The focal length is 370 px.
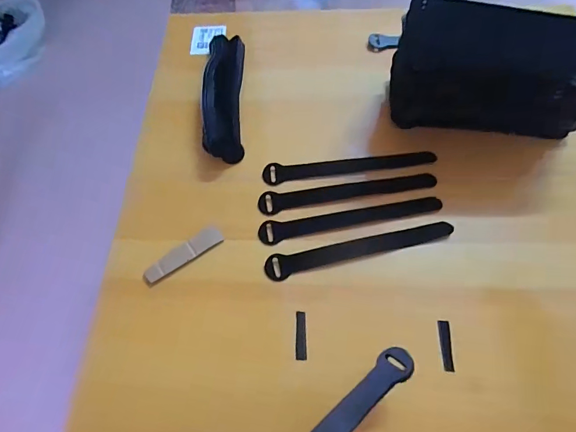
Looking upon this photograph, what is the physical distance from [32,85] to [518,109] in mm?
1473

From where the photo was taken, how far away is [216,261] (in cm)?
48.8

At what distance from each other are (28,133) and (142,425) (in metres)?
1.283

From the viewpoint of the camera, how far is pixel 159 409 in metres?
0.432

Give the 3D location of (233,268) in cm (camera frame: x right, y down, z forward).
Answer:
(-7.5, 7.1, 50.3)

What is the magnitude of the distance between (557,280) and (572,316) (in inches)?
1.62

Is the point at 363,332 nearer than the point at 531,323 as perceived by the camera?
No

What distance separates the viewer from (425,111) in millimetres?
434

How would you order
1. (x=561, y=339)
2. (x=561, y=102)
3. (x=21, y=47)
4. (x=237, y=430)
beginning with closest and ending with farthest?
(x=561, y=102) < (x=561, y=339) < (x=237, y=430) < (x=21, y=47)

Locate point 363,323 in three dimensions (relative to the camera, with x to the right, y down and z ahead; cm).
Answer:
(10.6, 15.3, 53.5)

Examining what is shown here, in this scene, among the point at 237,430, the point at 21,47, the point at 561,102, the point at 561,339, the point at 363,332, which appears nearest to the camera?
the point at 561,102

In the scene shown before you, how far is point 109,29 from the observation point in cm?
141.5

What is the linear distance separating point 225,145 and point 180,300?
0.197 metres

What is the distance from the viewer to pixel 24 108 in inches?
50.12

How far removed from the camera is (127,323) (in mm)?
403

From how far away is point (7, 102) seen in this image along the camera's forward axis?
1.246 metres

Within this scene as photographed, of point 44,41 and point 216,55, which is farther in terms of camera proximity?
point 44,41

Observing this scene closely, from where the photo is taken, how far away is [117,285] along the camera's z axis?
389 millimetres

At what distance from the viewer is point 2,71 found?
119.4 cm

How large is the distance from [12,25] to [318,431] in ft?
5.027

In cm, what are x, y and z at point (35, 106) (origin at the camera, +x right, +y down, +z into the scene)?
(-89.8, -38.7, 129.3)

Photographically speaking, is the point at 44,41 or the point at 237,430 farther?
the point at 44,41

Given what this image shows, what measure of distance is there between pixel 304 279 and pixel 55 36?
134.6 cm
